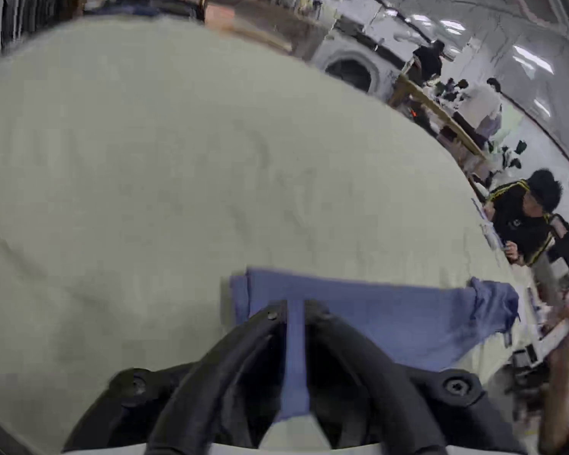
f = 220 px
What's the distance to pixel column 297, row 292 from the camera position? 17.7 centimetres
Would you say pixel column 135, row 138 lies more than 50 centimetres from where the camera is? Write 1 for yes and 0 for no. 0
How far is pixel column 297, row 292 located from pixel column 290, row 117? 32.2 centimetres
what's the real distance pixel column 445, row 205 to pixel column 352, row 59 117.8 centimetres
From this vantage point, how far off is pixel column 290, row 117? 36.9 centimetres
